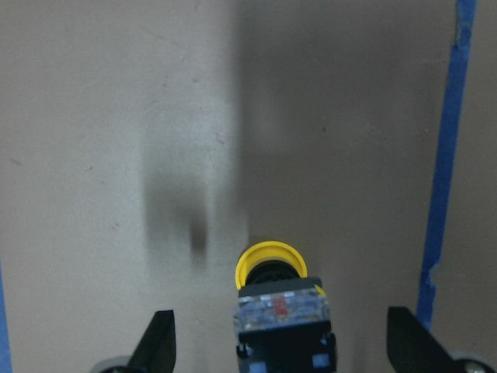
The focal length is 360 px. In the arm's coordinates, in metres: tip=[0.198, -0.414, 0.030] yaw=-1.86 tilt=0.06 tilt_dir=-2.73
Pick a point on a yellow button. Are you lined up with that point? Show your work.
Yellow button: at (276, 298)
Going straight down, the gripper lands at: (278, 317)
Gap right in the picture ≈ -0.003 m
Gap up in the picture ≈ 0.019 m
Picture right, in the arm's axes = (cos(yaw), sin(yaw)) = (cos(-1.86), sin(-1.86)) = (-0.285, -0.958)
Picture up, in the arm's axes = (-sin(yaw), cos(yaw)) = (0.958, -0.285)
Move = gap right × picture right + gap up × picture up = -0.003 × (-0.285, -0.958) + 0.019 × (0.958, -0.285) = (0.019, -0.003) m
Target = tip + move = (0.198, -0.414) + (0.019, -0.003) = (0.217, -0.417) m
Length of the move = √(0.019² + (-0.003)²) = 0.019 m
Lined up (within 0.02 m)? 0.019 < 0.02, so yes
